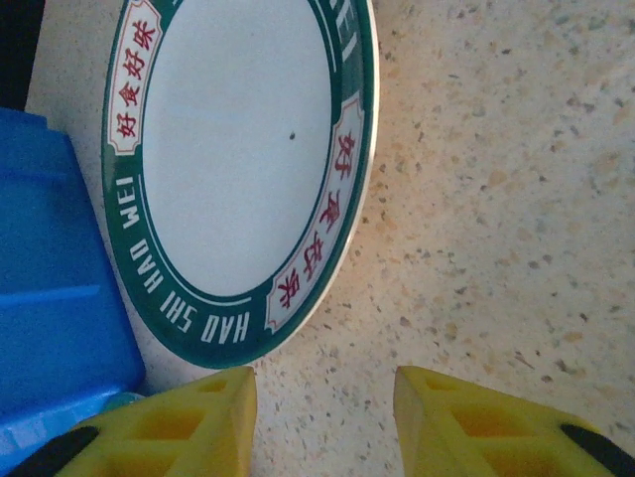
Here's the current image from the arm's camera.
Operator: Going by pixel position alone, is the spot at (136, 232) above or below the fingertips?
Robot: above
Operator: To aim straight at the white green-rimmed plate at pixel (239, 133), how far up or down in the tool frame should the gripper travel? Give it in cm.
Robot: 4.2 centimeters up
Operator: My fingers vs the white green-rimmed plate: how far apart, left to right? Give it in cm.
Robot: 3.4 centimeters to the left
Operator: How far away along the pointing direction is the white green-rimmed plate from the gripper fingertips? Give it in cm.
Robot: around 9.3 centimeters
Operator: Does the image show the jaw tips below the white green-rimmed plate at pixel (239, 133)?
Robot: yes
